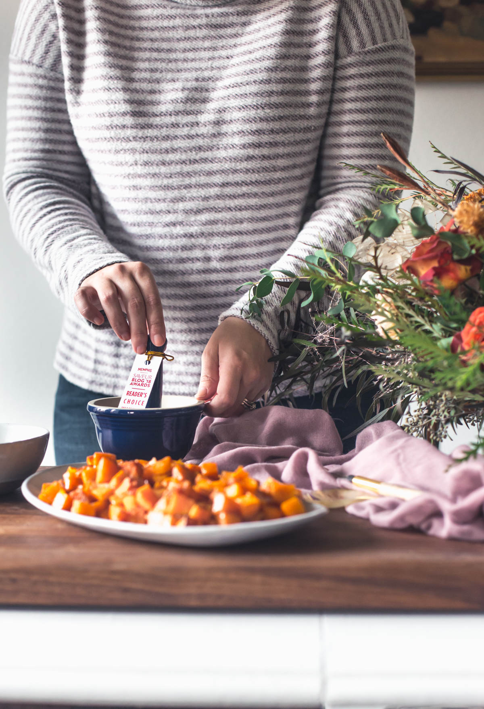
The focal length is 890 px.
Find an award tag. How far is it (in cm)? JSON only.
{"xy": [140, 382], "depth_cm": 106.9}
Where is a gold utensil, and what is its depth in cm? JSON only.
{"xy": [359, 496], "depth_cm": 89.9}
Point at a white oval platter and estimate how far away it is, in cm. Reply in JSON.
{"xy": [168, 533], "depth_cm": 76.8}
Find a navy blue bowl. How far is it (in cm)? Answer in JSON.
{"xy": [147, 427], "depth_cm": 100.9}
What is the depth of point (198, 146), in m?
1.41
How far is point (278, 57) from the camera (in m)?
1.37
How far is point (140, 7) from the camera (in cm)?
142.9
